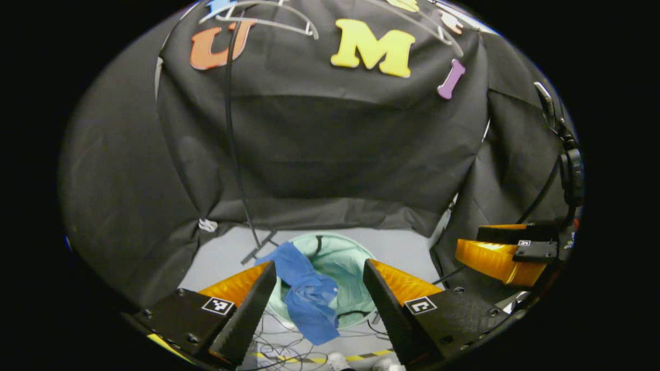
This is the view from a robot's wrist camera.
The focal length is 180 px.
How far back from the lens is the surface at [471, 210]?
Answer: 0.727 m
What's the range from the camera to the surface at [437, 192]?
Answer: 0.939 m
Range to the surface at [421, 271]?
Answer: 0.876 m
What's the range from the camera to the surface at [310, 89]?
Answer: 0.572 m
